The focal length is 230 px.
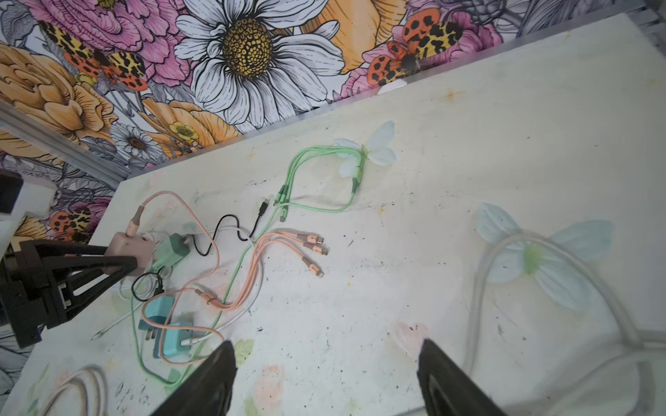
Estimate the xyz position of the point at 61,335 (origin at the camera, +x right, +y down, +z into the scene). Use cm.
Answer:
(-57.4, 23.3, 50.2)

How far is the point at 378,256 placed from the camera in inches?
11.37

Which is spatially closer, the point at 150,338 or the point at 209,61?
the point at 150,338

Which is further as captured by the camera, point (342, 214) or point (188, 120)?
point (188, 120)

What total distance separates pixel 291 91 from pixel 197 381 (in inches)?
19.31

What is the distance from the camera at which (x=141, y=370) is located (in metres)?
0.369

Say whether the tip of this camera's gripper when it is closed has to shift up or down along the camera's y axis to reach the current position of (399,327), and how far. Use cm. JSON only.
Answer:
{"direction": "down", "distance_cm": 5.6}

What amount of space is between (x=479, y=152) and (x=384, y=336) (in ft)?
0.780

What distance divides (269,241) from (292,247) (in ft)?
0.135

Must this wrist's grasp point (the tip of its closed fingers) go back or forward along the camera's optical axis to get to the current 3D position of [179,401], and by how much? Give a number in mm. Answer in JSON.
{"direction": "back", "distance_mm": 30}

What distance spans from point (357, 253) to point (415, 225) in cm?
7.9

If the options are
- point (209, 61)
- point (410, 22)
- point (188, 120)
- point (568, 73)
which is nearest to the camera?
point (568, 73)

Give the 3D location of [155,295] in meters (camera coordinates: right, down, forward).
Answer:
(-0.280, 0.116, 0.382)

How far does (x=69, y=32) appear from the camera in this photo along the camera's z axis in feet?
1.326

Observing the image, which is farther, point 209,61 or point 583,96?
point 209,61

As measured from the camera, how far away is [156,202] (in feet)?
1.882

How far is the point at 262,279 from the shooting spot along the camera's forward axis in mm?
346

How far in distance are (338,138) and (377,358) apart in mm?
313

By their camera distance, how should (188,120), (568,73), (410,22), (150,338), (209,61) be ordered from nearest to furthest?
(568,73) → (410,22) → (150,338) → (209,61) → (188,120)

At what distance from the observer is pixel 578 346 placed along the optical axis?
0.189 m

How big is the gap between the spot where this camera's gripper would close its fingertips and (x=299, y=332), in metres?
0.214

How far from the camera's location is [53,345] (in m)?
0.499

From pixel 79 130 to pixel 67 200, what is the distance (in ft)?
0.626

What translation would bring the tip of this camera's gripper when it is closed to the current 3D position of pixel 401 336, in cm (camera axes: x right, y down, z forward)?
(7.9, 6.3, 14.9)

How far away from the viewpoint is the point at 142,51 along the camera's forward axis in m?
0.423

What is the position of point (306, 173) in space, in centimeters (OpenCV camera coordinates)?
(-3.4, -7.5, 40.1)

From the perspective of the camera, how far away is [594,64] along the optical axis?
280 millimetres
